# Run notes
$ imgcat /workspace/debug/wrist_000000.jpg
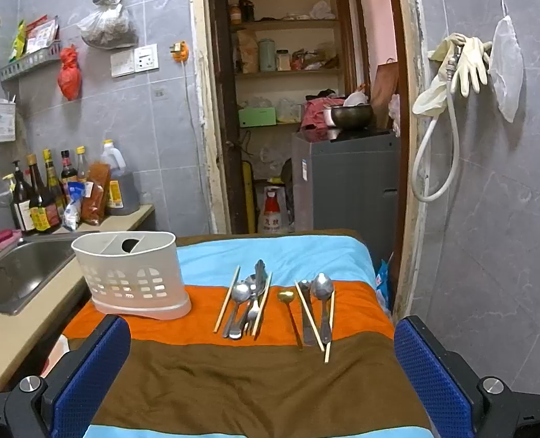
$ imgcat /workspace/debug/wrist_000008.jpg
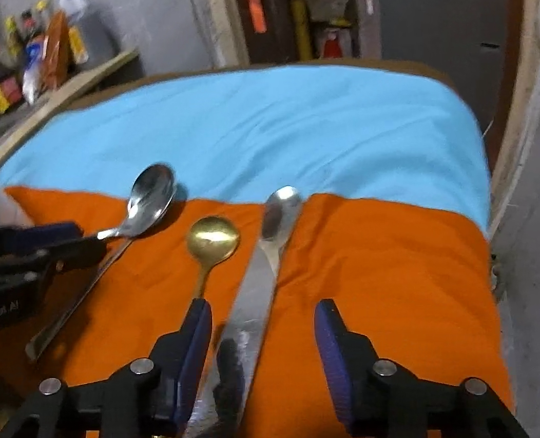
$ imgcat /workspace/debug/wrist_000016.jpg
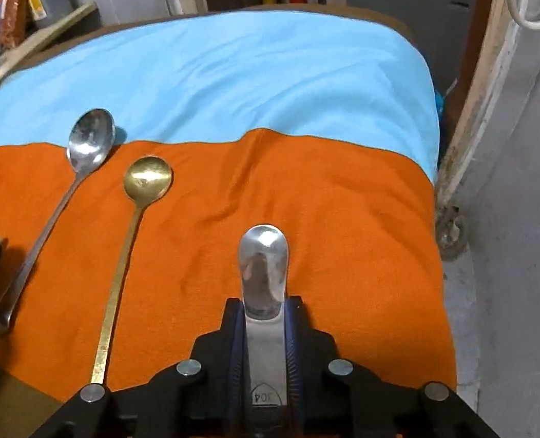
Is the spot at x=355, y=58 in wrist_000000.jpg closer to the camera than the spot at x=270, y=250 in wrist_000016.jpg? nope
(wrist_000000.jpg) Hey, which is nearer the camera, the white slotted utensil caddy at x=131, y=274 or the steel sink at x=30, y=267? the white slotted utensil caddy
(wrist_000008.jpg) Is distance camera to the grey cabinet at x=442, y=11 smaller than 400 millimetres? nope
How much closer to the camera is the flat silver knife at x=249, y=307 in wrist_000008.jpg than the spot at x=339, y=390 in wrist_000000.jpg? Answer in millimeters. 179 millimetres
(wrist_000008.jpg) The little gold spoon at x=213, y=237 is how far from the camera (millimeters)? 170 millimetres
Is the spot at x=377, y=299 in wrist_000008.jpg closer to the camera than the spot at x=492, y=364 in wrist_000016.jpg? yep
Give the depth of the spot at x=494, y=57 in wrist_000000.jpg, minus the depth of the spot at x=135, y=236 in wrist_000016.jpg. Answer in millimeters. 422 millimetres
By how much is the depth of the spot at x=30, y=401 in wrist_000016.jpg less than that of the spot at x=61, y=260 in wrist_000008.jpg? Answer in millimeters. 54 millimetres
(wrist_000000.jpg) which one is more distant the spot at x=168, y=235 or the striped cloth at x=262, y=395 the spot at x=168, y=235
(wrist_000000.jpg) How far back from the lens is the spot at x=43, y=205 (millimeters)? 833 millimetres
